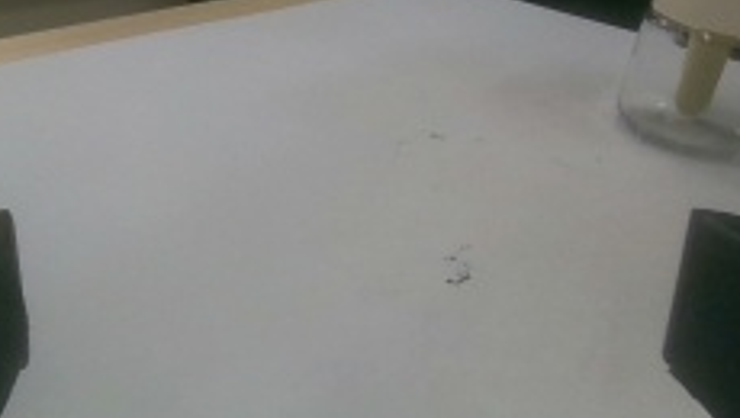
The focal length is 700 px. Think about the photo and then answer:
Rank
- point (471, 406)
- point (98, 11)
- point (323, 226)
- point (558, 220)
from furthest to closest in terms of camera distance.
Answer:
point (98, 11)
point (558, 220)
point (323, 226)
point (471, 406)

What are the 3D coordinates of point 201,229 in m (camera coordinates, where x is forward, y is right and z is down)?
(0.287, -0.071, 0.009)

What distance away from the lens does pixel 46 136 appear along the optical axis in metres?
0.34

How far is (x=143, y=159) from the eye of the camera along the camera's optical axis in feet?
1.09

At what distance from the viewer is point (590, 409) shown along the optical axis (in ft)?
0.77

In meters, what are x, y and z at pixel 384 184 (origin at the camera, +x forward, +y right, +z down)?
(0.342, 0.006, -0.012)

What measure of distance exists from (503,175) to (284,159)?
0.366ft

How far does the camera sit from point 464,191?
346 millimetres

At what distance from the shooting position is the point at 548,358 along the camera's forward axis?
252 mm

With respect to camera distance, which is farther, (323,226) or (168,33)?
(168,33)

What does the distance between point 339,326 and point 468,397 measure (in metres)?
0.05

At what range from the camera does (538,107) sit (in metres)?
0.46

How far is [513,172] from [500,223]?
0.05m

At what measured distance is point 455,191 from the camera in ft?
1.13

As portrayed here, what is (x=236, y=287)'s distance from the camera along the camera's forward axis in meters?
0.26

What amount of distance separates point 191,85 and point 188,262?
180 millimetres

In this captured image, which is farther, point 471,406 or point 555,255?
point 555,255

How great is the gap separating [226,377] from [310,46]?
0.33m

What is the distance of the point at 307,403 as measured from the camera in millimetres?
217

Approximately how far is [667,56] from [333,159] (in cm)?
19.8

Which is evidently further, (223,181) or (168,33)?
(168,33)

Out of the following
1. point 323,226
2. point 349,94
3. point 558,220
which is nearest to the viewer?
point 323,226

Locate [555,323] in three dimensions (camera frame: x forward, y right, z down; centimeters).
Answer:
(26.9, 6.7, 4.2)
